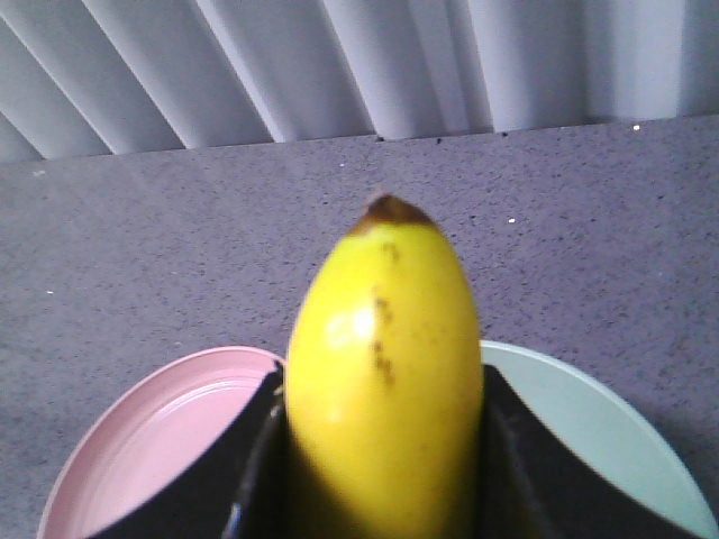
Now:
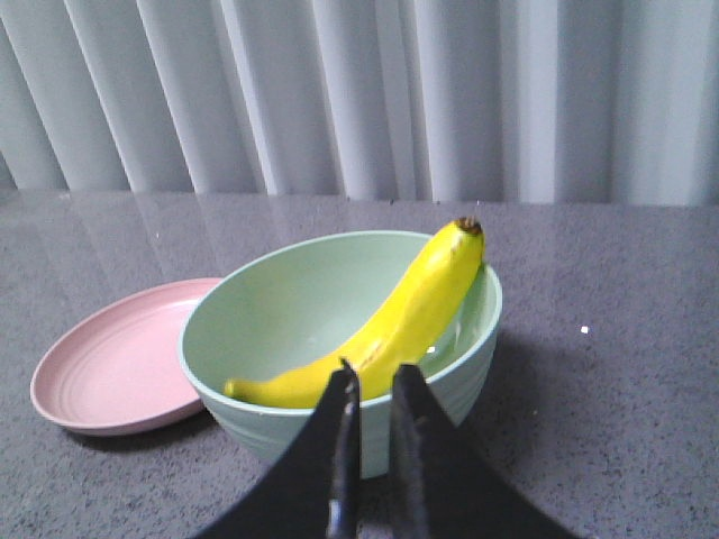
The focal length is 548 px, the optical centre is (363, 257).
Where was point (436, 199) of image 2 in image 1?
[500, 130]
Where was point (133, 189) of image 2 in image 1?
[114, 152]
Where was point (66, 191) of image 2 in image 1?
[41, 161]
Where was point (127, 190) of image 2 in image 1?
[108, 154]
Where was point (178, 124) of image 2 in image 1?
[139, 71]
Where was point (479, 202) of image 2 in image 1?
[563, 128]
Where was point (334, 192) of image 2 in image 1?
[358, 133]
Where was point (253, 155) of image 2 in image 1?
[244, 97]
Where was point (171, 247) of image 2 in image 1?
[174, 254]
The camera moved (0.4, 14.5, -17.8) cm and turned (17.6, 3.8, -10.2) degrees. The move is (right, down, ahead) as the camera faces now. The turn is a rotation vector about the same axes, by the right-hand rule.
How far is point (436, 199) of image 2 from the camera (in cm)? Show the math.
Match in image 1: (500, 130)
Lens distortion: small
With the camera's turn undone = (500, 130) rotated by (-17.6, -3.8, 10.2) degrees = (465, 323)
Parallax in y = 323 - 199 = 124 px
Pixels from centre = 323 - 257 = 66 px
Depth = (focal length * move down - pixels from centre * move ahead) / parallax = (548 * 14.5 - 66 * (-17.8)) / 124 = (7946 - (-1174.8)) / 124 = 9120.8 / 124 = 73.6 cm
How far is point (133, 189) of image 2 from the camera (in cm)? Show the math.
Match in image 1: (114, 152)
Lens distortion: small
With the camera's turn undone = (114, 152) rotated by (-17.6, -3.8, 10.2) degrees = (83, 274)
Parallax in y = 274 - 189 = 85 px
Pixels from centre = 274 - 257 = 17 px
Depth = (focal length * move down - pixels from centre * move ahead) / parallax = (548 * 14.5 - 17 * (-17.8)) / 85 = (7946 - (-302.6)) / 85 = 8248.6 / 85 = 97.0 cm
